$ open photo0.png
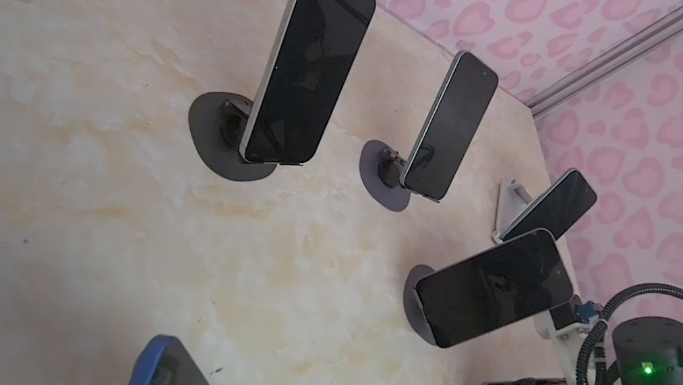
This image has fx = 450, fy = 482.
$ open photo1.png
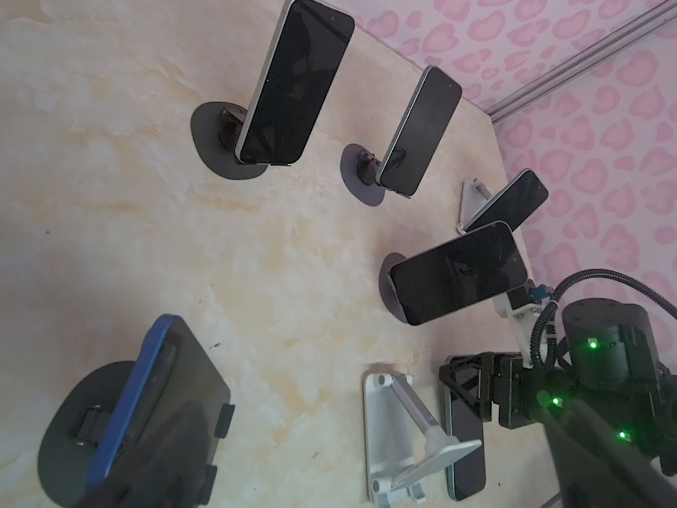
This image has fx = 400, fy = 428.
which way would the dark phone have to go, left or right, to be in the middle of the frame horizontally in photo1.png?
left

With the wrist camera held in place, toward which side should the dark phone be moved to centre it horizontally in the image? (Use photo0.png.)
left

